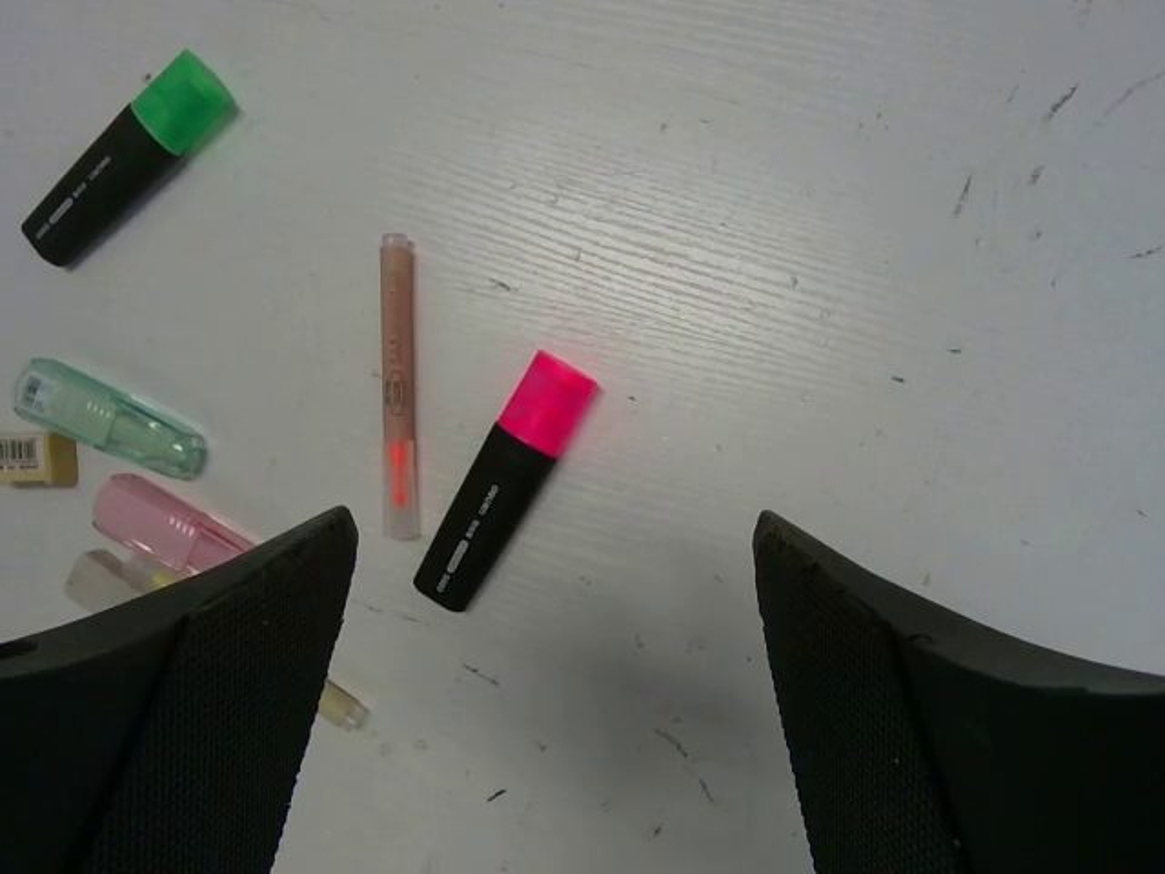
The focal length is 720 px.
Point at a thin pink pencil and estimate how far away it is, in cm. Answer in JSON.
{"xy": [395, 385], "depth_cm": 27.7}
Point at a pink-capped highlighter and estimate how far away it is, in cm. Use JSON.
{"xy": [506, 481], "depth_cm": 26.6}
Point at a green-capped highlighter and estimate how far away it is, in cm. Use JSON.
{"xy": [128, 155], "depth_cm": 28.4}
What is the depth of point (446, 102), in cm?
27.9
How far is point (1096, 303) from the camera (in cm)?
24.7
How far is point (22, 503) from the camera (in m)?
0.314
